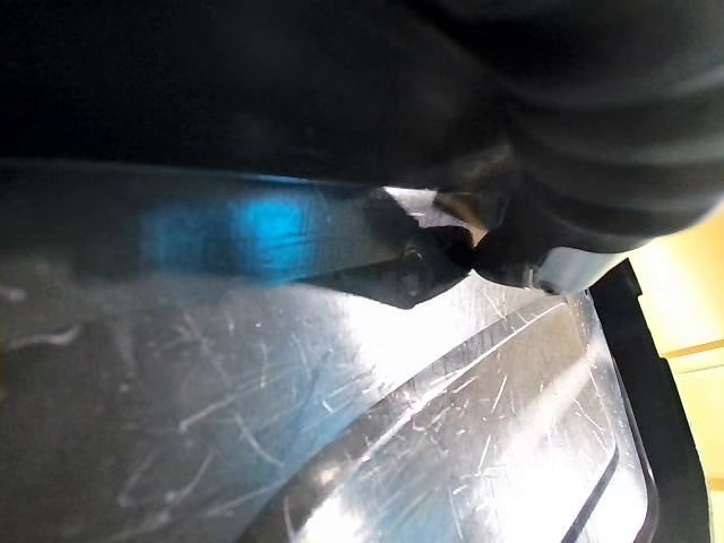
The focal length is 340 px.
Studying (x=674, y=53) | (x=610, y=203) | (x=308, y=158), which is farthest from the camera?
(x=308, y=158)

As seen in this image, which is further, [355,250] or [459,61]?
[355,250]

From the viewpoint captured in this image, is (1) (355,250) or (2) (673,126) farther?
(1) (355,250)

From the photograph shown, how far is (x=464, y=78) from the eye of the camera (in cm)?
7.5

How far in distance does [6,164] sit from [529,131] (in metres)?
0.10

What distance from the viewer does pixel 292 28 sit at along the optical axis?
61mm

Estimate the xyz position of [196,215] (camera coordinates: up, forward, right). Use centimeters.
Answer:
(1.8, 9.0, -4.6)

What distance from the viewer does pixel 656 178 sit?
0.202ft

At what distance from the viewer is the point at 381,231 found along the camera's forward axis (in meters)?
0.12

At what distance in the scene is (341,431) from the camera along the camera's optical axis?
0.10 m

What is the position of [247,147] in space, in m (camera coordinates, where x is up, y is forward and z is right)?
(0.037, 0.092, -0.034)

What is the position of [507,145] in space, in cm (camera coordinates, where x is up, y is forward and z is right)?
(3.8, 9.4, 3.7)

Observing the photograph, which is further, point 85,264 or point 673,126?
point 85,264

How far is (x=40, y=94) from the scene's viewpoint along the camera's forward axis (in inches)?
2.47

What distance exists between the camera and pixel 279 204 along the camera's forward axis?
0.10 meters

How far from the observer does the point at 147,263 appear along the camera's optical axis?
81 millimetres

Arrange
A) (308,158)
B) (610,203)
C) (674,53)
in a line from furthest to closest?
(308,158) > (610,203) > (674,53)

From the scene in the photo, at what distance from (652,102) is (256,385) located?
10.0 cm

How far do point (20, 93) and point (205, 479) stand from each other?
0.09 meters

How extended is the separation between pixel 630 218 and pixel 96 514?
0.12 meters

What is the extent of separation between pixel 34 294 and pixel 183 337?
0.094 feet

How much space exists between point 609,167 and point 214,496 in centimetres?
10.5

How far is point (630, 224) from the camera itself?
2.98 inches
